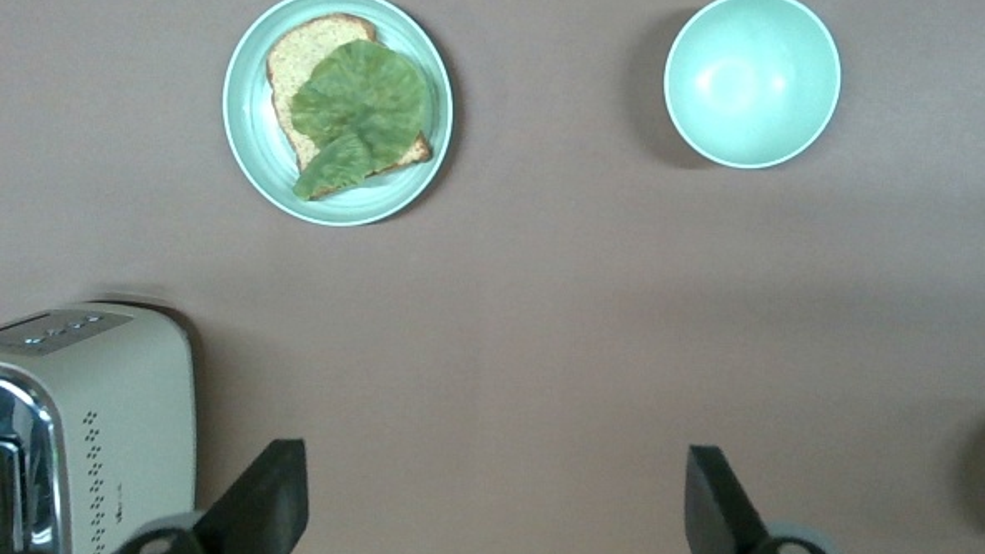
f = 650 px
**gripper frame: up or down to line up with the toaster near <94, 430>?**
down

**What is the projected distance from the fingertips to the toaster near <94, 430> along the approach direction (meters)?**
0.294m

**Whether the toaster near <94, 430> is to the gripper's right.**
no

